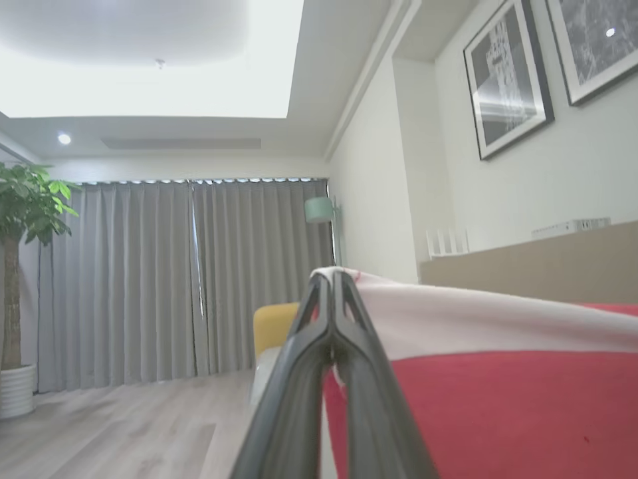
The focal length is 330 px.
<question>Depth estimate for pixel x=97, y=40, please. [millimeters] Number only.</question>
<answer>2096</answer>
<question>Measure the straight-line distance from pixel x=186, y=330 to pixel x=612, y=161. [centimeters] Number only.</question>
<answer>355.0</answer>
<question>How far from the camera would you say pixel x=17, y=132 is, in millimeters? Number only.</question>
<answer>2954</answer>
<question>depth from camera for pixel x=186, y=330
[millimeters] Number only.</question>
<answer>3387</answer>
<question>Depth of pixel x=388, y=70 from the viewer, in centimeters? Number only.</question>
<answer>208.6</answer>
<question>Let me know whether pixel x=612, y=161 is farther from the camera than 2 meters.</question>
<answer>No.</answer>
